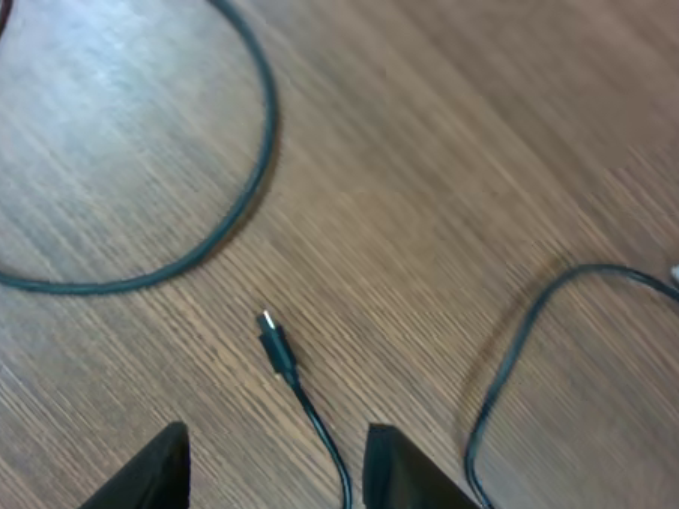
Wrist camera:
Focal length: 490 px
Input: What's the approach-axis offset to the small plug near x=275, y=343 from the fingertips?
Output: That'd be 8.5 cm.
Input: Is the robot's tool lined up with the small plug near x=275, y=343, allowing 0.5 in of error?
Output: Nope
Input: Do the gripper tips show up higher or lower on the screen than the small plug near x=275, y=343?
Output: In the picture, the gripper tips appear lower than the small plug near x=275, y=343.
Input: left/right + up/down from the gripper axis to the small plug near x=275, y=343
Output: Move the gripper 0.4 cm to the left and 3.1 cm down.
